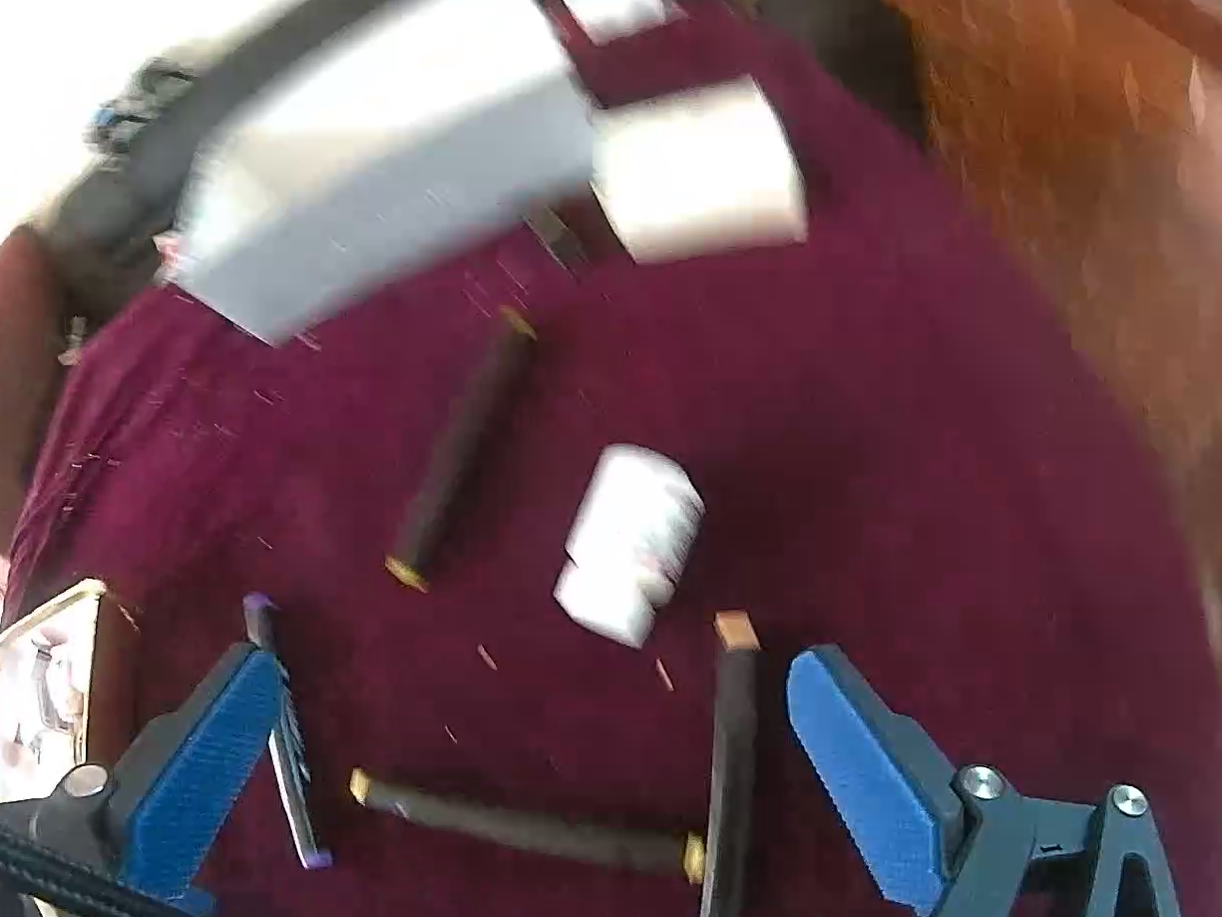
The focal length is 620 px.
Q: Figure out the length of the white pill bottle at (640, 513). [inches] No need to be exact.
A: 3
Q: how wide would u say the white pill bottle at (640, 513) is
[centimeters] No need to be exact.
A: 5
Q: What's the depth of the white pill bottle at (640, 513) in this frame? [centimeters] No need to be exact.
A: 24
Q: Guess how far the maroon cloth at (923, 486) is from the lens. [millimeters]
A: 229
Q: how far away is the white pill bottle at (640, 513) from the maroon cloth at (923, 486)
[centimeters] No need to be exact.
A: 13
